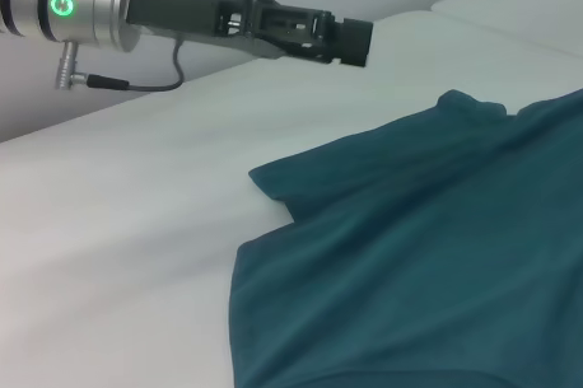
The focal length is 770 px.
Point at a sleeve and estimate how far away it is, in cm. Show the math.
Pixel: (323, 176)
Edge pixels: (271, 197), (502, 106)
Size in pixels = √((502 - 271)² + (197 - 106)²) = 248 px
Actual size ≈ 19.4 cm
Distance = focal length × actual size / size in pixels = 770 × 19.4 / 248 = 60.2 cm
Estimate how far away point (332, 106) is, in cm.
69.2
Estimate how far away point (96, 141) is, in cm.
72.9
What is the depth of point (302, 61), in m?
0.83
